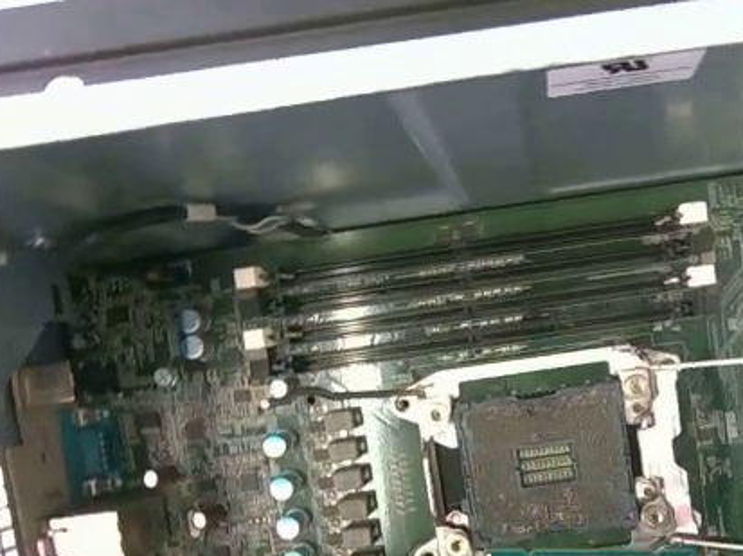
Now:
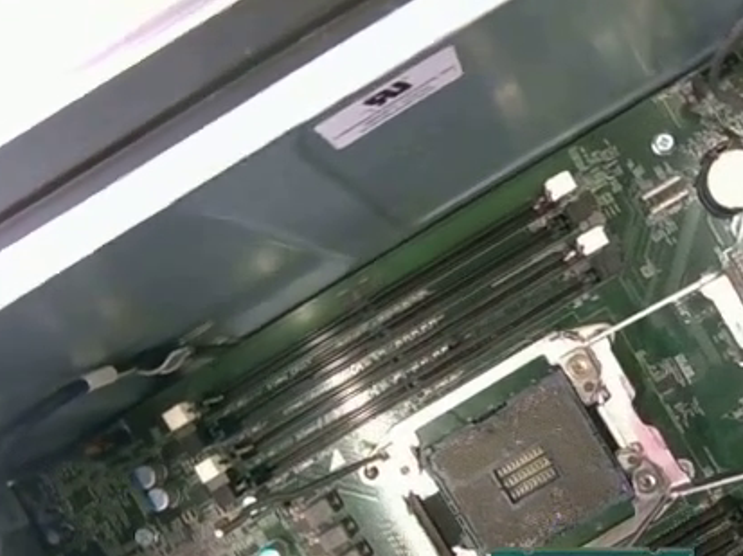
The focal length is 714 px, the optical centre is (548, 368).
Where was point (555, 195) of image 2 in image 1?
[684, 219]
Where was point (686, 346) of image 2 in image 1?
[740, 407]
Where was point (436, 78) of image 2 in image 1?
[669, 70]
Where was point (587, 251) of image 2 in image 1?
[691, 283]
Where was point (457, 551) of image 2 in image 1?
[452, 511]
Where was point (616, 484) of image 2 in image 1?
[624, 509]
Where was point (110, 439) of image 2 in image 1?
[171, 273]
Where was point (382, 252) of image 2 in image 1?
[497, 205]
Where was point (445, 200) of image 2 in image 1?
[579, 182]
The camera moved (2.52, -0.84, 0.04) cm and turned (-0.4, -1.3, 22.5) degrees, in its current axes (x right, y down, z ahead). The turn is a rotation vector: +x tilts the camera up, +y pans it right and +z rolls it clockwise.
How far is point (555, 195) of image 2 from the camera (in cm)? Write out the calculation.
In image 1: (684, 219)
Lens distortion: small
With the camera's turn undone = (684, 219) rotated by (0.4, 1.3, -22.5) degrees = (632, 169)
Shift in x = 632 − 555 = 77 px
Pixels from centre = 632 − 548 = 84 px
Depth = (focal length × move right − pixels from centre × move ahead) / shift = (714 × 2.52 − 84 × 0.04) / 77 = (1799.28 − 3.36) / 77 = 1795.92 / 77 = 23.3 cm
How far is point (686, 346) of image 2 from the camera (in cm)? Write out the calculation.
In image 1: (740, 407)
Lens distortion: small
With the camera's turn undone = (740, 407) rotated by (0.4, 1.3, -22.5) degrees = (756, 322)
Shift in x = 756 − 686 = 70 px
Pixels from centre = 756 − 548 = 208 px
Depth = (focal length × move right − pixels from centre × move ahead) / shift = (714 × 2.52 − 208 × 0.04) / 70 = (1799.28 − 8.32) / 70 = 1790.96 / 70 = 25.6 cm
